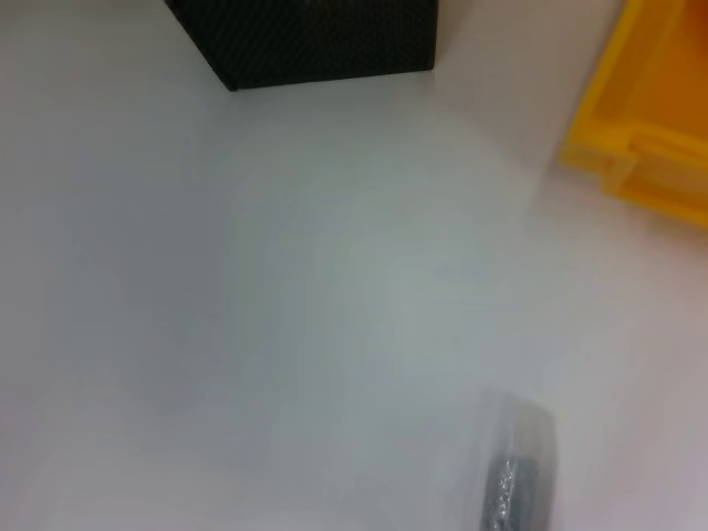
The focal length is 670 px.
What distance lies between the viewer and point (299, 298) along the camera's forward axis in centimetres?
22.1

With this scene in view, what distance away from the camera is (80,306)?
22.7cm

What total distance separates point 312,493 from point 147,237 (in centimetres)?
10.1

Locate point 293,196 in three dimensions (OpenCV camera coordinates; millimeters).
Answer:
(-23, -24, 226)

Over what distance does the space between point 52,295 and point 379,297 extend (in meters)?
0.111

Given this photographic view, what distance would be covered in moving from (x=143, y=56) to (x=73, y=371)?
111mm

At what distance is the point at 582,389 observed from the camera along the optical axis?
0.686 ft

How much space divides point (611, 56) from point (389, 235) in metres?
0.095

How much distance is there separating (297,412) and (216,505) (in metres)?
0.038

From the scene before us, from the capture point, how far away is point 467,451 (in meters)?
0.209

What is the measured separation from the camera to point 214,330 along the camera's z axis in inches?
8.74

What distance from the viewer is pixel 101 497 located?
0.217m

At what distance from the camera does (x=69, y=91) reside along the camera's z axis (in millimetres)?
239

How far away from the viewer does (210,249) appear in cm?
22.6

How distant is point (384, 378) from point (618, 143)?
10.2 cm

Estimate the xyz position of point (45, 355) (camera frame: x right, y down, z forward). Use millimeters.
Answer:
(-105, 30, 226)

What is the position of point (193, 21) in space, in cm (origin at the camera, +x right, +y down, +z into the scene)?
(-4.3, -6.3, 17.3)

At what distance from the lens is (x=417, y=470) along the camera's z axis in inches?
8.27
